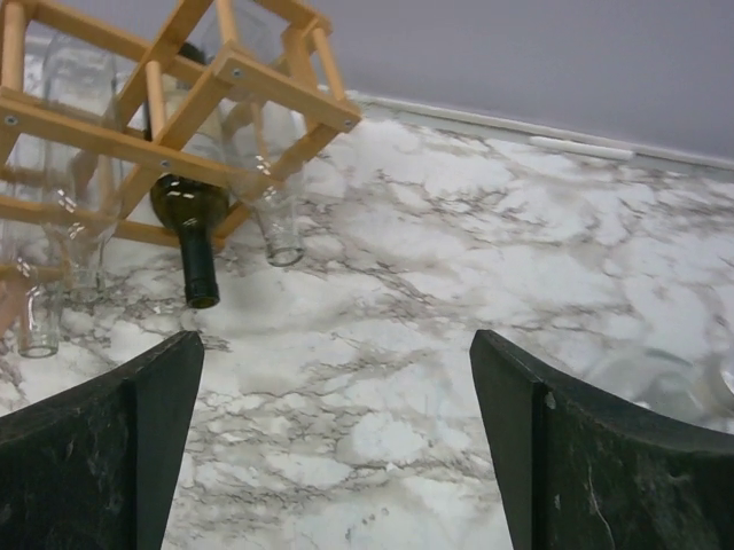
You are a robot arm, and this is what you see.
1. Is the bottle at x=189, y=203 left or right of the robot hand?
Left.
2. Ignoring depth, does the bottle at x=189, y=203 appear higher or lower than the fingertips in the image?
In the image, the bottle at x=189, y=203 appears higher than the fingertips.
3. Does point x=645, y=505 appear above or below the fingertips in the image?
In the image, point x=645, y=505 is below the fingertips.
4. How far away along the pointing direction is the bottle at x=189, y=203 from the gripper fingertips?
Still 10 in.
